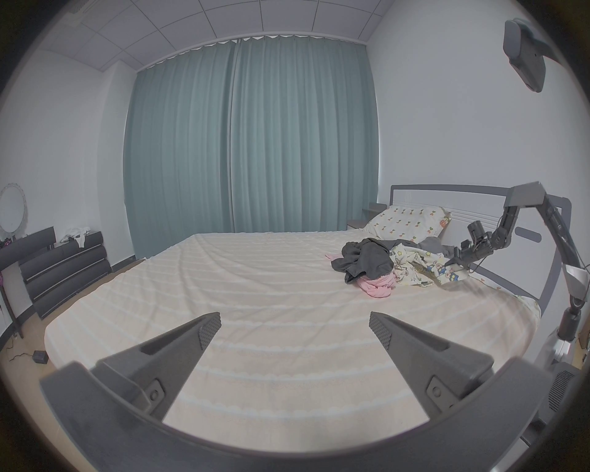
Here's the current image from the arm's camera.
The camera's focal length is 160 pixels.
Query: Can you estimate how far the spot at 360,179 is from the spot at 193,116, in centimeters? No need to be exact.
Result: They're about 207 cm apart.
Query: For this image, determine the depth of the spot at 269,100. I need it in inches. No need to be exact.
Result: The depth is 55 in.
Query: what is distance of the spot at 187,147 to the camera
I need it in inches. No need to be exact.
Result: Estimated at 57 in.
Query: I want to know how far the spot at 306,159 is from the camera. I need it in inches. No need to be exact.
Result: About 62 in from the camera.
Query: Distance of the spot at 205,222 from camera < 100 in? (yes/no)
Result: yes
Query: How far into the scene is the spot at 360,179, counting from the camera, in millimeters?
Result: Somewhere near 1722 mm.
